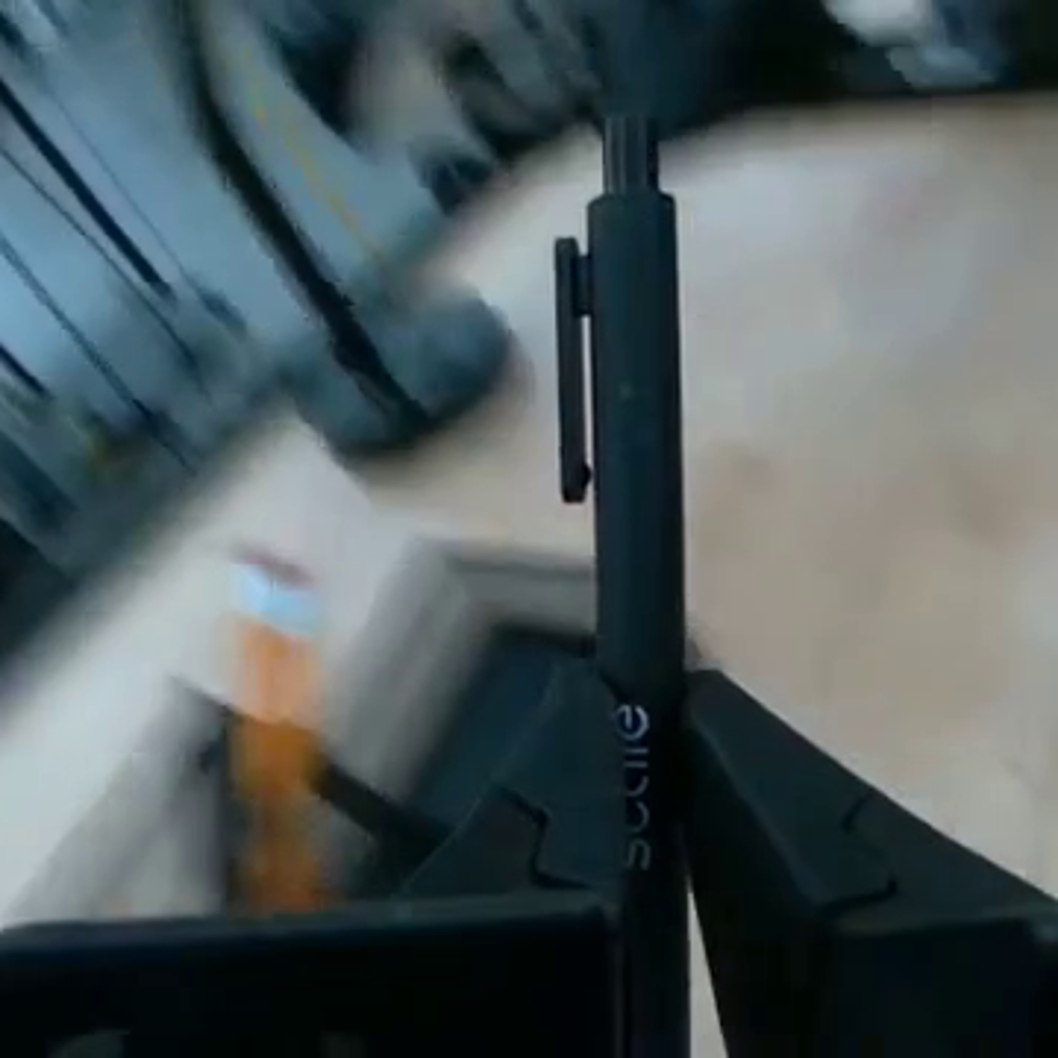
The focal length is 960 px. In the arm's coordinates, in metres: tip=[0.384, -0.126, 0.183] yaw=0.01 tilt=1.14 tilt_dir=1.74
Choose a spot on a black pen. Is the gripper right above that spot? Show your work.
Black pen: at (630, 442)
Spot straight below the gripper: (651, 704)
Gap right in the image ≈ 0.007 m (measured in the arm's xy plane; from this camera angle, the point appears left of the landing spot)
Gap up in the image ≈ 0.013 m
Image right, in the arm's axes = (cos(yaw), sin(yaw)) = (cos(0.01), sin(0.01)) = (1.000, 0.010)
Image up, in the arm's axes = (-sin(yaw), cos(yaw)) = (-0.010, 1.000)
Move = gap right × image right + gap up × image up = 0.007 × (1.000, 0.010) + 0.013 × (-0.010, 1.000) = (0.007, 0.013) m
Goal = tip + move = (0.384, -0.126) + (0.007, 0.013) = (0.391, -0.113) m
Distance to move = √(0.007² + 0.013²) = 0.015 m
Lined up (within 0.02 m)? 0.015 < 0.02, so yes
